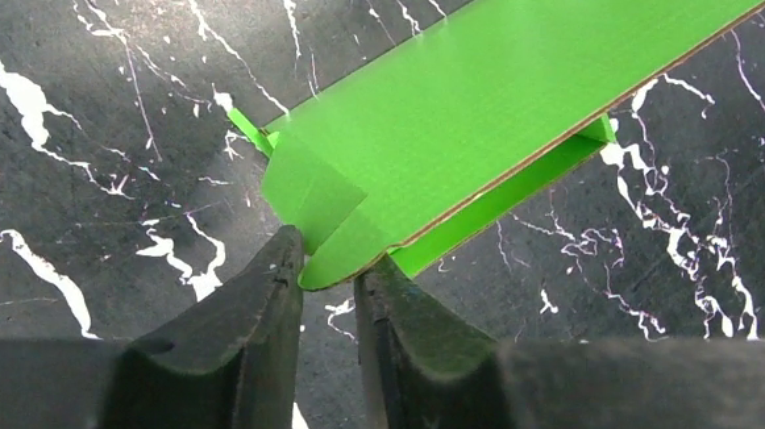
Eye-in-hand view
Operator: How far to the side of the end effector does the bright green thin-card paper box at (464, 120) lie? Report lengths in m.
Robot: right: 0.037 m
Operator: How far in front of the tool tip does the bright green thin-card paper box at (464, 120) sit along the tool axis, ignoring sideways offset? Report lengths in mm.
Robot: around 28 mm
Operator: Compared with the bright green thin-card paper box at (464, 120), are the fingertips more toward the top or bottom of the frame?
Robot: bottom
